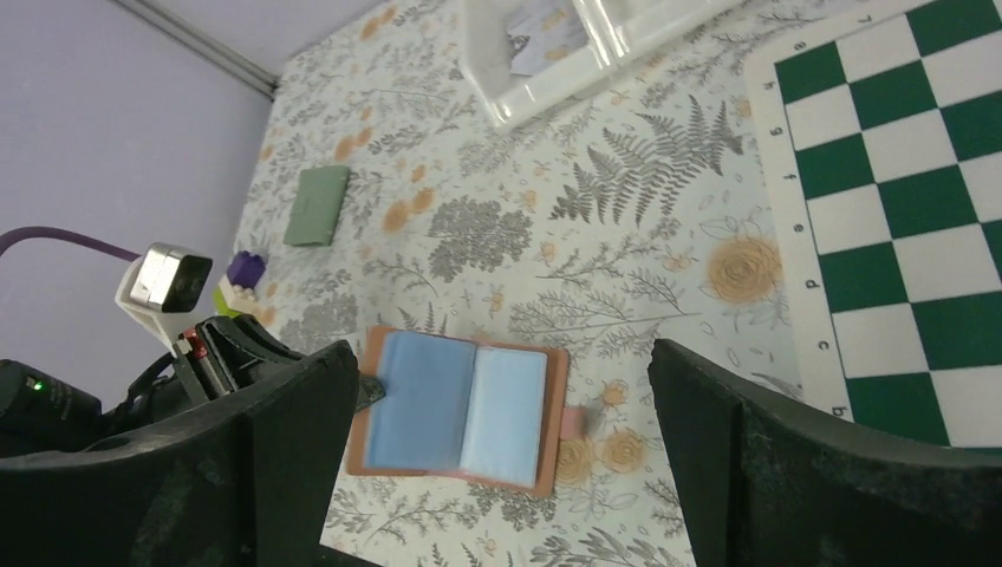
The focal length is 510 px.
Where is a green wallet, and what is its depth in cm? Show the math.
Location: (321, 180)
Endpoints: (306, 245), (326, 167)
Span in pixels = √((326 - 306)² + (245 - 167)²) = 81 px
True span ≈ 10.4 cm
Depth = focal length × true span / span in pixels = 510 × 10.4 / 81 = 65.5 cm
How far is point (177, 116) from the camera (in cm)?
82.5
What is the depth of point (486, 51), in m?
0.484
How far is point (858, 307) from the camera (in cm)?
28.4
